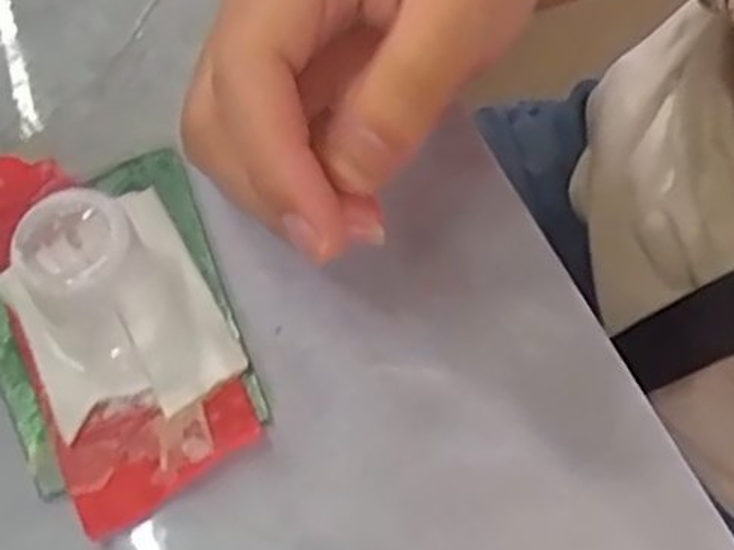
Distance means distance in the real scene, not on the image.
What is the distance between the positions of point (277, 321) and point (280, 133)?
0.07 metres

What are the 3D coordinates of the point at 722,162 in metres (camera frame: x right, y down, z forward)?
(0.135, -0.044, 0.348)

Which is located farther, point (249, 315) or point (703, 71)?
point (703, 71)

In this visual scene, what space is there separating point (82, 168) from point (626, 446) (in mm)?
162

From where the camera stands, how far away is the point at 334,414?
219 mm

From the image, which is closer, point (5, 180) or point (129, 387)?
point (129, 387)

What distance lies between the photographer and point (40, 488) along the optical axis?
208 millimetres

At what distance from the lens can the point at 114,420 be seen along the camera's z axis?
0.21 m

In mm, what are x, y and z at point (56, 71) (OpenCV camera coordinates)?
(-97, -64, 266)

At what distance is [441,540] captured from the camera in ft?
0.68

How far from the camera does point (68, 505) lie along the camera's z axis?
0.680 ft

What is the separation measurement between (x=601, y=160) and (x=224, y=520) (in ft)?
0.85

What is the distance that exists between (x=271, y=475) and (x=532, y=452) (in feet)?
0.20

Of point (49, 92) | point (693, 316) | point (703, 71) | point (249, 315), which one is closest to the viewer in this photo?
point (249, 315)

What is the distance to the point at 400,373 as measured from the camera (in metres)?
0.23

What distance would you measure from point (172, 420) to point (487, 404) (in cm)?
7.6

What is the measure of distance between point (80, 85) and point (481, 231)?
0.426ft

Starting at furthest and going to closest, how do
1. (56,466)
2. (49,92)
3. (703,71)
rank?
(703,71), (49,92), (56,466)

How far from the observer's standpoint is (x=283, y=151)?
18.1 centimetres

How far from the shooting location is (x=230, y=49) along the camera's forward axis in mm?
182

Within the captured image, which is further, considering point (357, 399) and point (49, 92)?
point (49, 92)

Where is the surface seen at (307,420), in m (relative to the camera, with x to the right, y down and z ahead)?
(-0.015, 0.035, 0.218)

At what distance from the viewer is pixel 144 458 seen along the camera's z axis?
0.21 meters
